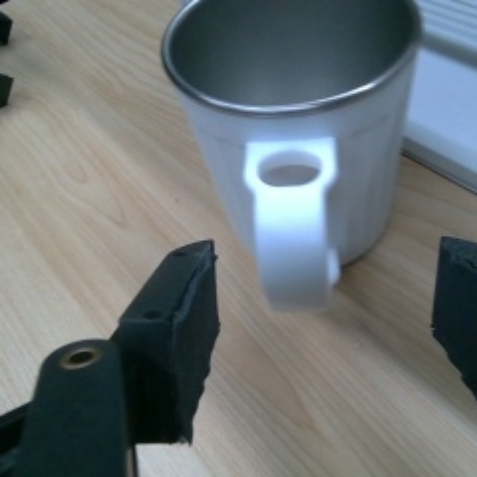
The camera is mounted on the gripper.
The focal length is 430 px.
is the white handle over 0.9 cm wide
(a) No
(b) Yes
b
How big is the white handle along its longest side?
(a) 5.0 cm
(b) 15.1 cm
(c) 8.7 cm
a
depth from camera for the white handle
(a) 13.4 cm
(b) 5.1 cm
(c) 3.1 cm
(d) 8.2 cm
a
